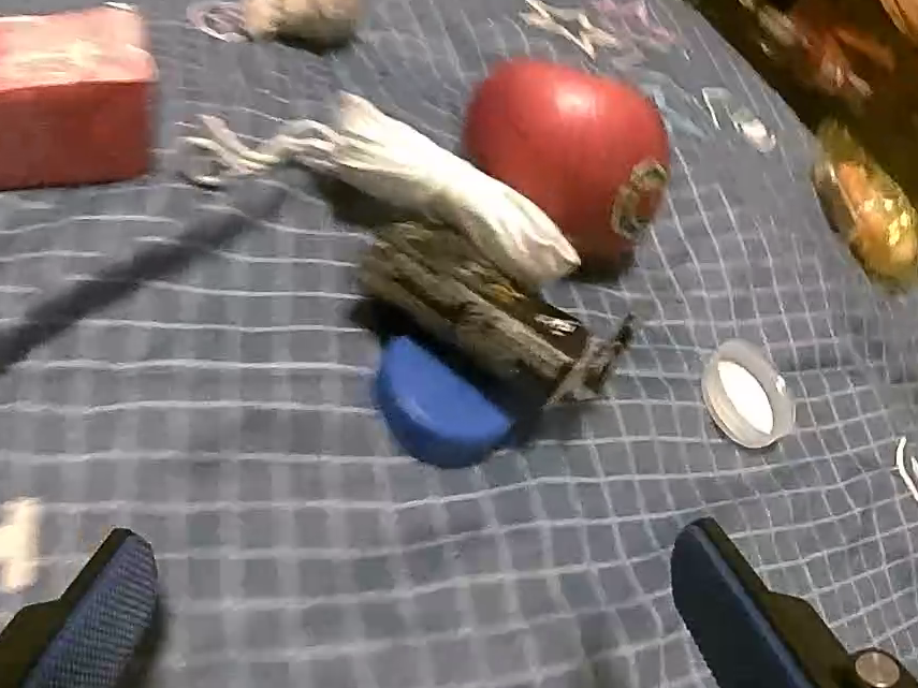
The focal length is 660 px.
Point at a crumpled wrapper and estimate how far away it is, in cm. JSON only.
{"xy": [474, 283], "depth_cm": 16.9}
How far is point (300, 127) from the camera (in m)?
0.219
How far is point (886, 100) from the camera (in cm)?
102.3
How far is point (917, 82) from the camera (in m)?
0.950
